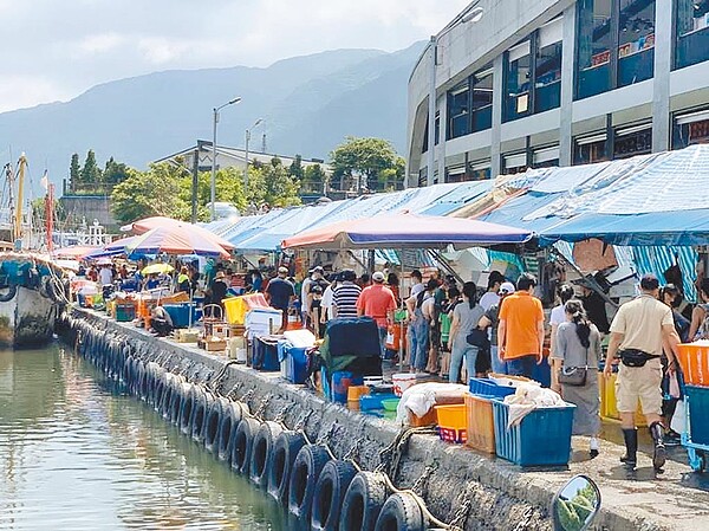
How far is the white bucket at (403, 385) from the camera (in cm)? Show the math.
Endpoints: (391, 380), (417, 380)
Actual size ≈ 30.8 cm
Size in the image = 417 - 391 = 26 px
Focal length ≈ 1090 px
Depth = focal length × actual size / size in the image = 1090 × 30.8 / 26 = 1291.2 cm
